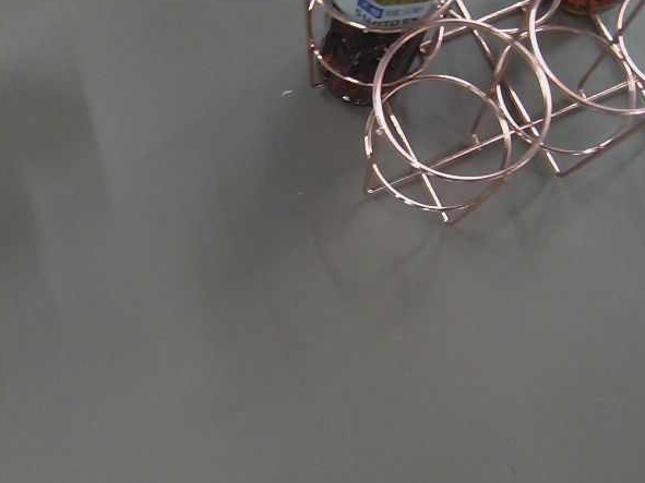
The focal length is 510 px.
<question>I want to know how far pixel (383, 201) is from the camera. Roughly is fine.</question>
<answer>0.36 meters</answer>
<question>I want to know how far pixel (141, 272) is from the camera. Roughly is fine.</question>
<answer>0.35 meters</answer>
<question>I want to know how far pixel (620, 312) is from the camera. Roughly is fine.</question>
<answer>0.35 meters</answer>
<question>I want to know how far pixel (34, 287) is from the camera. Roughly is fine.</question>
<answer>0.35 meters</answer>
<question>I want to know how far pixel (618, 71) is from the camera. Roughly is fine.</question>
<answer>0.38 meters</answer>
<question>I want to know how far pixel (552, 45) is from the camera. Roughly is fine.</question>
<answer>0.38 meters</answer>
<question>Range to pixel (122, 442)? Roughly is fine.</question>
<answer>0.33 meters</answer>
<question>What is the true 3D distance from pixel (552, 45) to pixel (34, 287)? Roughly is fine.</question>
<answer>0.42 meters</answer>
